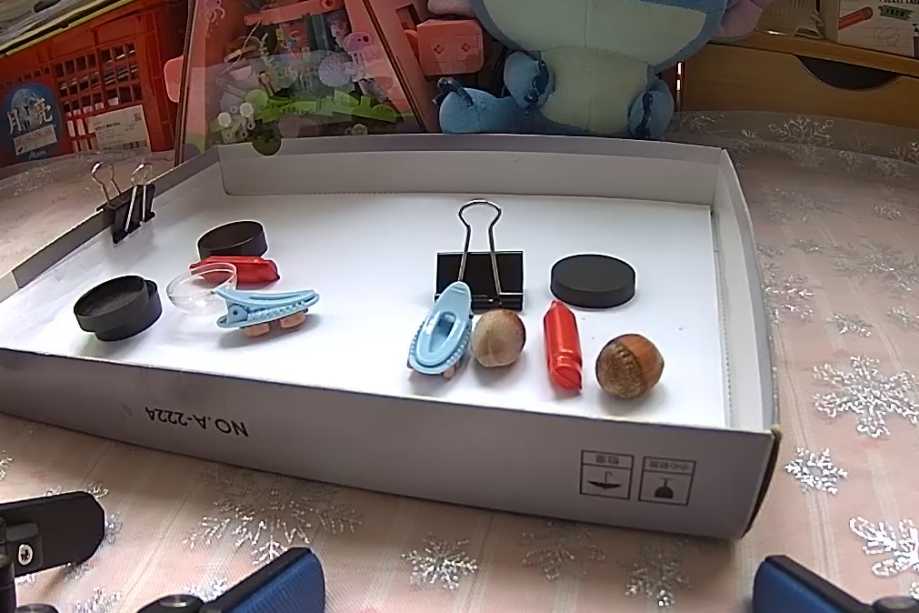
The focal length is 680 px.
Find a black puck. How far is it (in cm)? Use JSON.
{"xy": [592, 282], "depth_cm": 25.6}
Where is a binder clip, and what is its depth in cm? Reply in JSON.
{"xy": [481, 266], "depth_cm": 25.2}
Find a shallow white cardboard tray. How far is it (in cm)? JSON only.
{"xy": [372, 447], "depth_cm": 16.5}
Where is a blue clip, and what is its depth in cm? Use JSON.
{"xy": [440, 341], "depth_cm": 22.1}
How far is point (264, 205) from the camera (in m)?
0.354
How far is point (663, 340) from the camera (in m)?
0.237
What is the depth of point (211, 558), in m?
0.157
